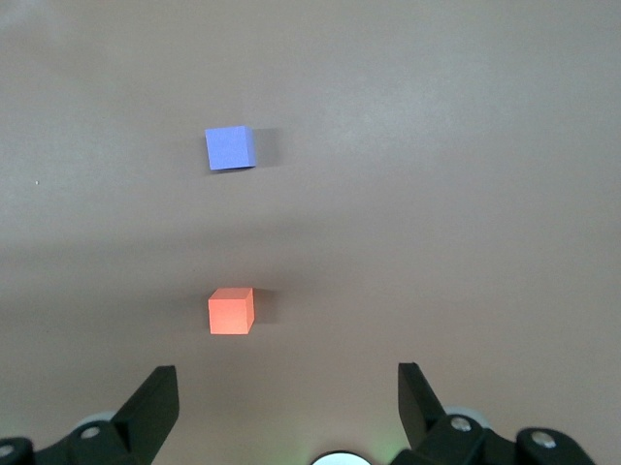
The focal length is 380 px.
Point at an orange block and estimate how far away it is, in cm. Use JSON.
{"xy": [231, 304], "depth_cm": 60.9}
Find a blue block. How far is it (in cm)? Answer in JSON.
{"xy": [229, 144], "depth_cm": 56.4}
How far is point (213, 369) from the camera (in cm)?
70.1
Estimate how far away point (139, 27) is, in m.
0.589
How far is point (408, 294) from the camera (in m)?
0.658
